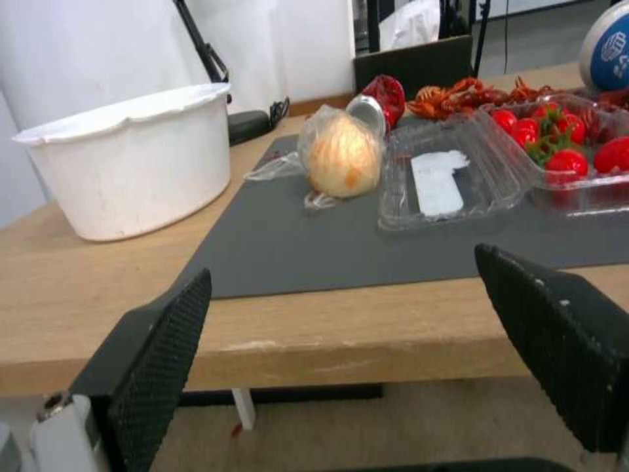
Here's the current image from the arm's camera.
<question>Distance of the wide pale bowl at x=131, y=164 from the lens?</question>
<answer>It's about 30.0 centimetres away.</answer>
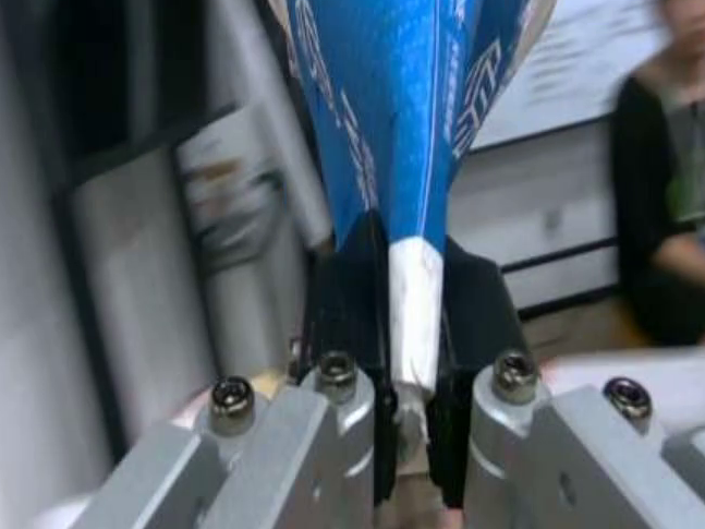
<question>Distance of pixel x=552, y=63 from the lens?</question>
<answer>It's about 221.3 centimetres away.</answer>
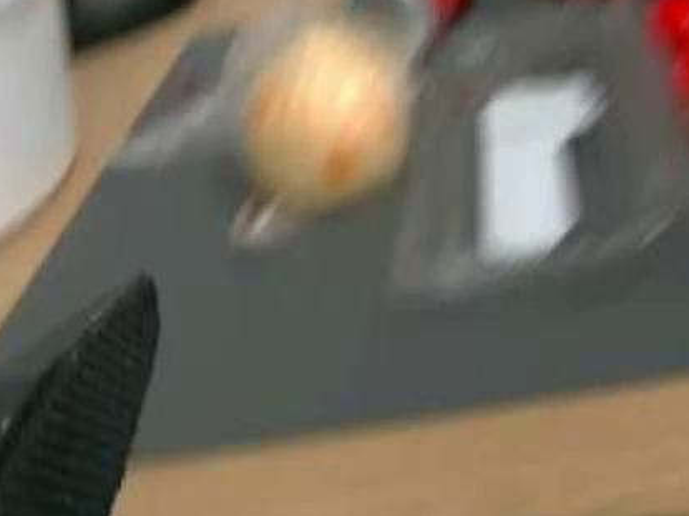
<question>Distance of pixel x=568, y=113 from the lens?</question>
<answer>It's about 36.2 centimetres away.</answer>
